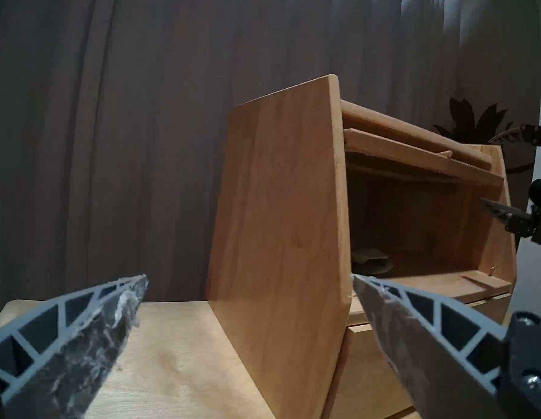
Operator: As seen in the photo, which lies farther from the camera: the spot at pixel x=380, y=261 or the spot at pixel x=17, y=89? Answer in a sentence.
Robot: The spot at pixel x=17, y=89 lies farther out.
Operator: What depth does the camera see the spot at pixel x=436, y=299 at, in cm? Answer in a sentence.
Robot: The spot at pixel x=436, y=299 sits about 7.9 centimeters away.
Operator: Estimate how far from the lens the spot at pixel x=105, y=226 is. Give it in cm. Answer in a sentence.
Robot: It's 93.7 centimeters away.
